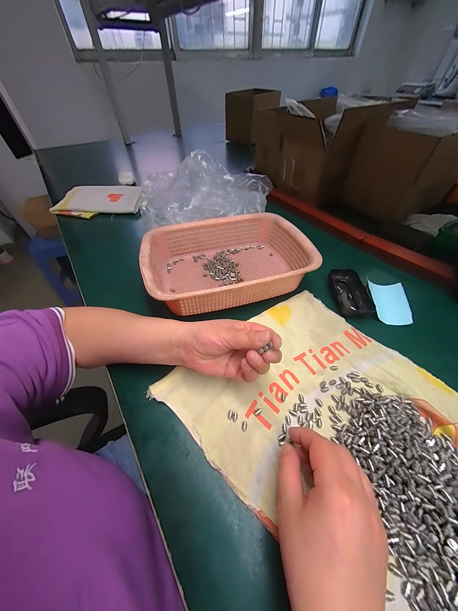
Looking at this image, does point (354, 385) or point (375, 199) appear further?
point (375, 199)

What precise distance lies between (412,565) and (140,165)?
167.0 cm

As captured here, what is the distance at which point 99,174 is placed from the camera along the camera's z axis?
1269 millimetres

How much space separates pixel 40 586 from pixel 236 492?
0.504 ft

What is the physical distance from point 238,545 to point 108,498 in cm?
13.6

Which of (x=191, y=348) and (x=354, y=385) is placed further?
(x=354, y=385)

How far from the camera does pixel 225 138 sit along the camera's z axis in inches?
45.58

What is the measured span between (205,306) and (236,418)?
16.5cm

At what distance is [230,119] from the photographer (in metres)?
1.109

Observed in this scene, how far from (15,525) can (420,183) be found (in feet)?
2.739

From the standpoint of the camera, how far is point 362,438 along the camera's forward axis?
0.236m

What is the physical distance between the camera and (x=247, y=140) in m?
1.135

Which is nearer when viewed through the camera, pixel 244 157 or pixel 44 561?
pixel 44 561

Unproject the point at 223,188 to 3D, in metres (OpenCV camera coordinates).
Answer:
(-0.015, -0.332, 0.598)

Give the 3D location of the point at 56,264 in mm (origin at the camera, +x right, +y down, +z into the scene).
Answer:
(-1169, -279, 1424)

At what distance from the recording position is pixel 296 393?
279mm

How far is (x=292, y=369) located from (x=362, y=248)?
0.364m

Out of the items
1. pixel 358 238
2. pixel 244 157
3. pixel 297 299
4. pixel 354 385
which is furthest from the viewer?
pixel 244 157

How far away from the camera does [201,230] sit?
1.471 feet

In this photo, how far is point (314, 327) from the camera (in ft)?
1.147

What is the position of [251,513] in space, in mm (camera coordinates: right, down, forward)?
(22, 204, 206)

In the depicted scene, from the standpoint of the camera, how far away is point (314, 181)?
0.605 m

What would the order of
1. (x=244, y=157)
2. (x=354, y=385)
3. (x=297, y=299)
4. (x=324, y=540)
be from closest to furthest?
(x=324, y=540)
(x=354, y=385)
(x=297, y=299)
(x=244, y=157)
